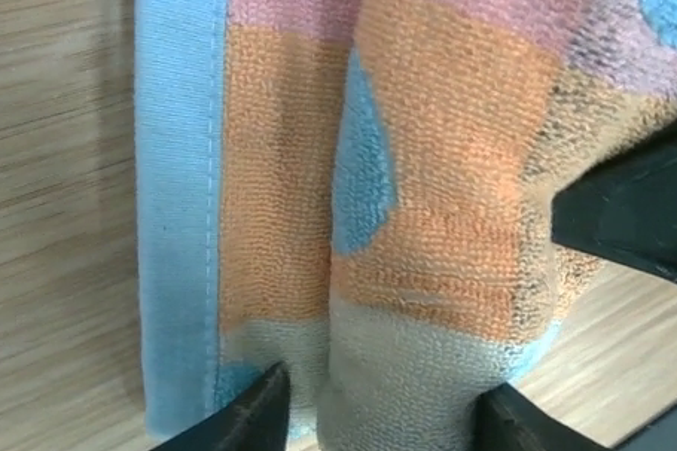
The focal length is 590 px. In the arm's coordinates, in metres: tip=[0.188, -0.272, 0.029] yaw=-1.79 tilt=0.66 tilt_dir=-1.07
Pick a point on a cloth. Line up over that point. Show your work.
Cloth: pixel (368, 121)
Where the gripper would land: (384, 381)
Offset right in the picture ≈ -0.006 m
Offset up in the picture ≈ 0.065 m
Picture right, in the arm's axes = (cos(yaw), sin(yaw)) = (cos(-1.79), sin(-1.79)) = (-0.217, -0.976)
Picture up, in the arm's axes = (-sin(yaw), cos(yaw)) = (0.976, -0.217)
Move = offset right × picture right + offset up × picture up = -0.006 × (-0.217, -0.976) + 0.065 × (0.976, -0.217) = (0.065, -0.008) m
New position = tip + move = (0.188, -0.272) + (0.065, -0.008) = (0.253, -0.280) m
Distance to move = √(0.065² + (-0.008)²) = 0.065 m
Already lined up (within 0.02 m)? 0.065 ≥ 0.02, so no
